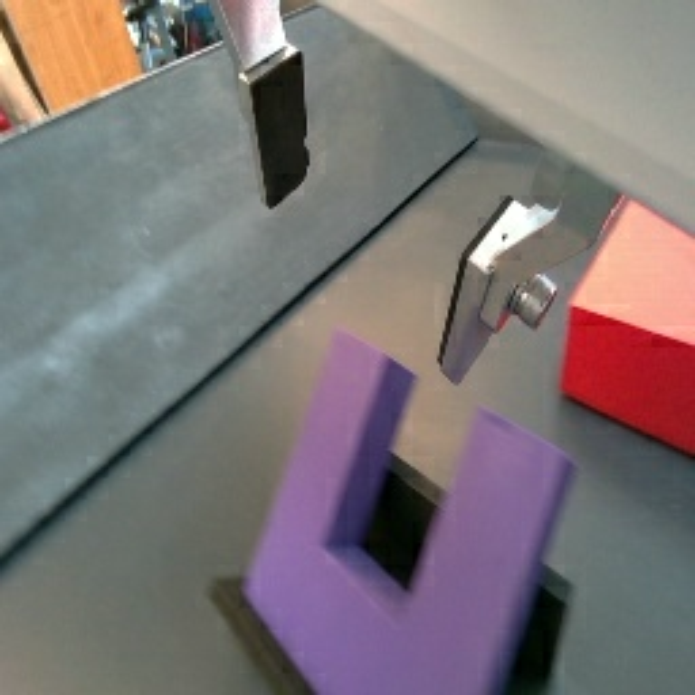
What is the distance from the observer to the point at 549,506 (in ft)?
0.418

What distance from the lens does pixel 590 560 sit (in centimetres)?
20.0

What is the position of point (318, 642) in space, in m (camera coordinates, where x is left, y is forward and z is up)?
(0.008, 0.162, -0.085)

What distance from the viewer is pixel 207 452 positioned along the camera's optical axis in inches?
11.48

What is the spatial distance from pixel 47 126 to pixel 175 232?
11.7 centimetres

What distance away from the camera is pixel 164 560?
0.244m

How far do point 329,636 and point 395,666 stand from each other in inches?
1.10

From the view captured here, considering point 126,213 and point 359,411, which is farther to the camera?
point 126,213

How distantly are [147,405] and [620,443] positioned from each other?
1.012 ft

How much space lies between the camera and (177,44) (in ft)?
10.106

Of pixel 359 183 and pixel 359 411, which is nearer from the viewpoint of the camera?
pixel 359 411

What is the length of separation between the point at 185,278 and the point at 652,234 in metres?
0.332

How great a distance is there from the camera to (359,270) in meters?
0.403

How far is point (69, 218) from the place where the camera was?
32.6cm

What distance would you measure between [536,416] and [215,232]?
0.275m

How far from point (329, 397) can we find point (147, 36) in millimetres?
3319

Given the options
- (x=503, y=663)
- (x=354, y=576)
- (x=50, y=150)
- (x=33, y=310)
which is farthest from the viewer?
(x=50, y=150)

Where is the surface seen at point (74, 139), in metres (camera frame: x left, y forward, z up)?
(0.218, 0.344, 0.128)

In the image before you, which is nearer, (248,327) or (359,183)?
(248,327)

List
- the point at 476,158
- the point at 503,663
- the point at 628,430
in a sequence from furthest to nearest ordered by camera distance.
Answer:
the point at 476,158
the point at 628,430
the point at 503,663

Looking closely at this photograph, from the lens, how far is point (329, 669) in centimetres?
15.7

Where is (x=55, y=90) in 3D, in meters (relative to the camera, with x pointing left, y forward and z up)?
(1.354, 1.998, 0.916)

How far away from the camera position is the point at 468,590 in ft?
0.442
